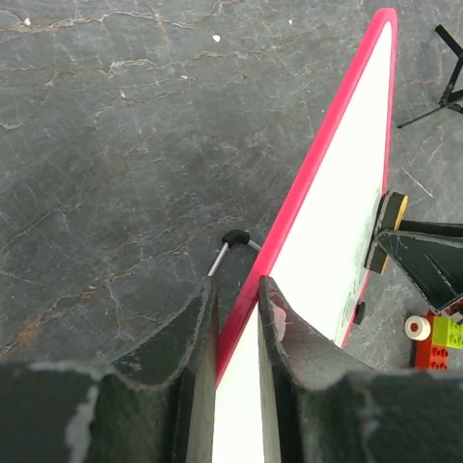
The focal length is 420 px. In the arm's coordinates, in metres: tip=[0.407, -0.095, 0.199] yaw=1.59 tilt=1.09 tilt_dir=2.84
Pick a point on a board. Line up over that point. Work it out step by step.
Board: pixel (316, 243)
Where the gripper would land: (107, 284)
Gap right in the image: about 0.058 m
Gap up in the image: about 0.019 m
Image right, in the arm's axes = (cos(yaw), sin(yaw)) = (cos(1.59), sin(1.59)) = (-0.019, 1.000)
Image up, in the arm's axes = (-sin(yaw), cos(yaw)) = (-1.000, -0.019)
Move = gap right * image right + gap up * image up = 0.058 * (-0.019, 1.000) + 0.019 * (-1.000, -0.019) = (-0.020, 0.058) m
New position = tip + move = (0.407, -0.095) + (-0.020, 0.058) = (0.387, -0.037) m
Length of the move = sqrt((-0.020)^2 + 0.058^2) = 0.061 m
Lined up already (within 0.02 m)? 0.061 >= 0.02, so no
